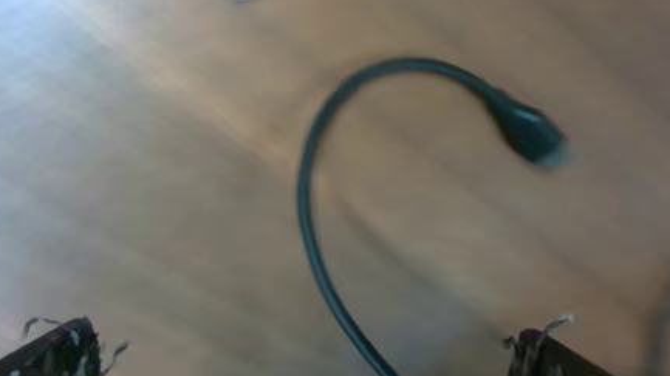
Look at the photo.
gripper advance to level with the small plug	18 cm
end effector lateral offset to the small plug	12 cm right
